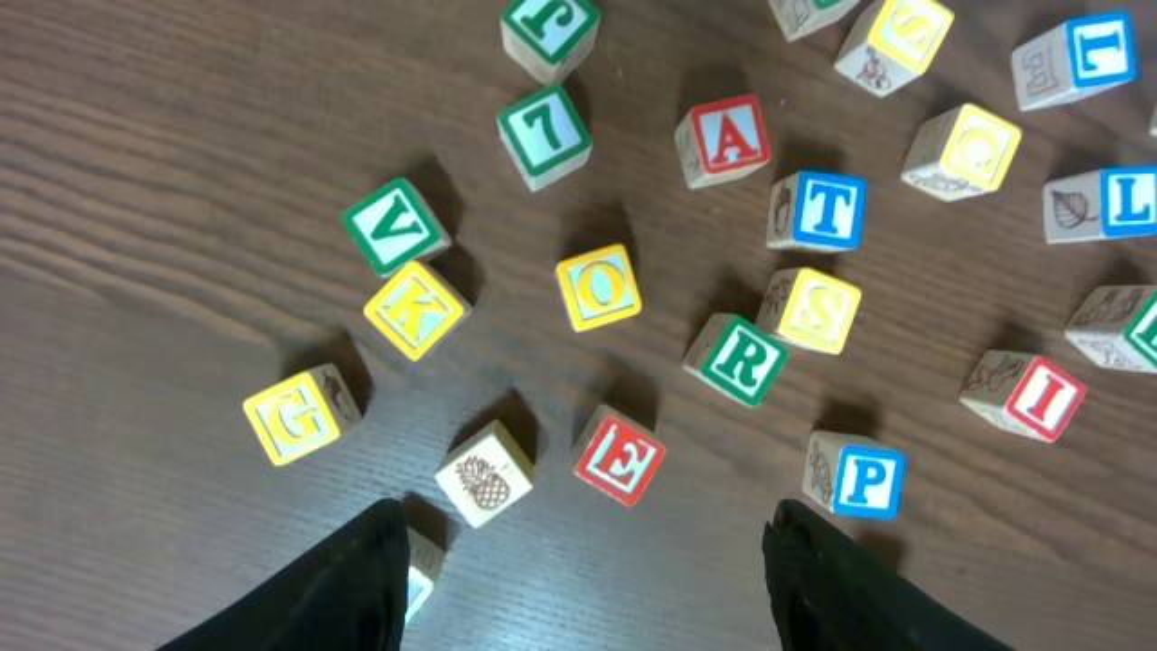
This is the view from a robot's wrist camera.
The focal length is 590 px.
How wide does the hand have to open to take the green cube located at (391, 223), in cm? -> 3.2
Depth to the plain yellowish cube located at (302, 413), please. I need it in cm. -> 23.5
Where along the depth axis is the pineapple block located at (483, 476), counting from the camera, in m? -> 0.241
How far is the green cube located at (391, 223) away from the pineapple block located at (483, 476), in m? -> 0.109
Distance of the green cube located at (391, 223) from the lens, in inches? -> 9.2
